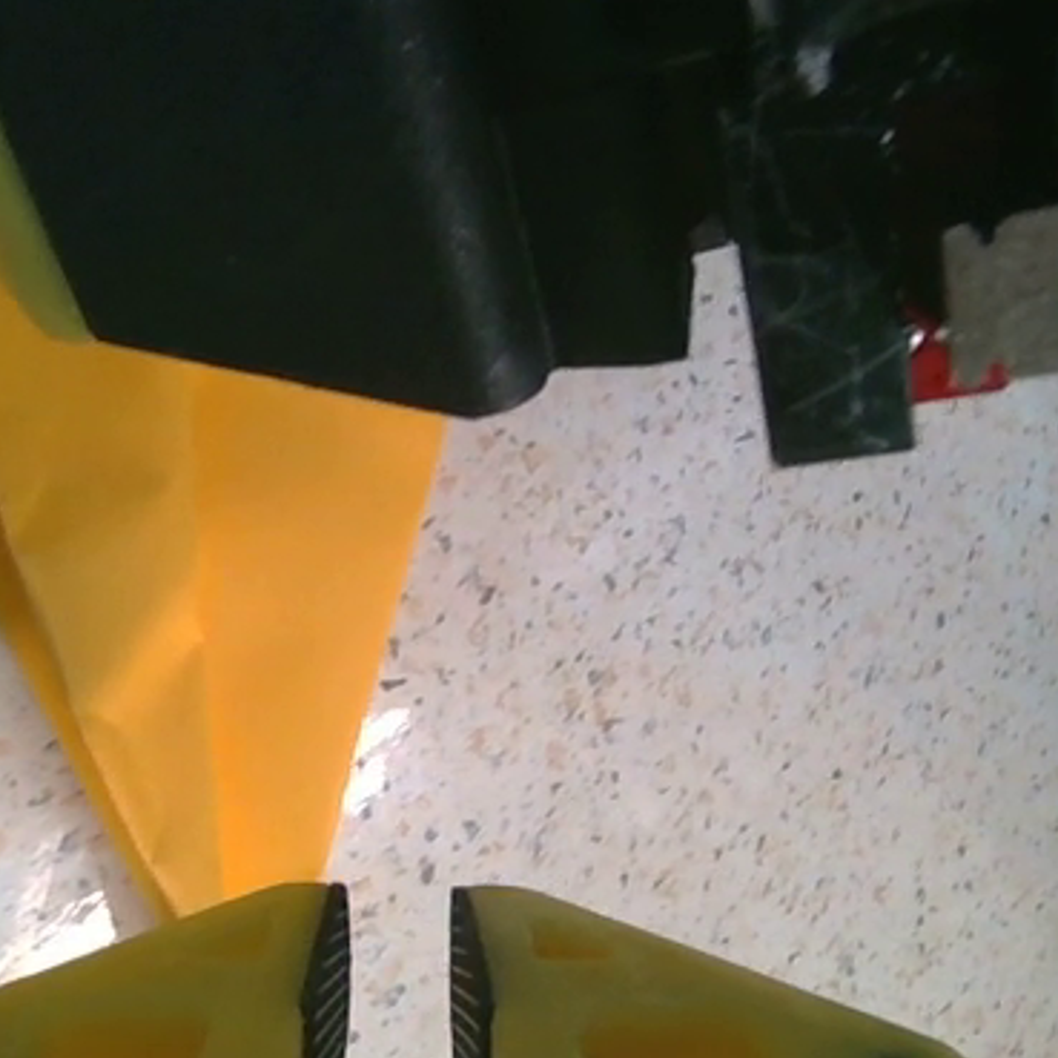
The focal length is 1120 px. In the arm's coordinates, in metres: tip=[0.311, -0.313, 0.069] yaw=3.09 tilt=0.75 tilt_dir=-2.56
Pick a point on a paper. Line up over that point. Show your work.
Paper: at (219, 594)
Going straight down, the gripper lands at: (135, 785)
Error right in the picture ≈ 0.013 m
Error up in the picture ≈ 0.023 m
Picture right, in the arm's axes = (cos(yaw), sin(yaw)) = (cos(3.09), sin(3.09)) = (-0.999, 0.052)
Picture up, in the arm's axes = (-sin(yaw), cos(yaw)) = (-0.052, -0.999)
Move = error right · picture right + error up · picture up = 0.013 · (-0.999, 0.052) + 0.023 · (-0.052, -0.999) = (-0.014, -0.022) m
Goal = tip + move = (0.311, -0.313) + (-0.014, -0.022) = (0.297, -0.335) m
Length of the move = √((-0.014)² + (-0.022)²) = 0.026 m
Lined up to begin with (within 0.02 m)? 0.026 ≥ 0.02, so no
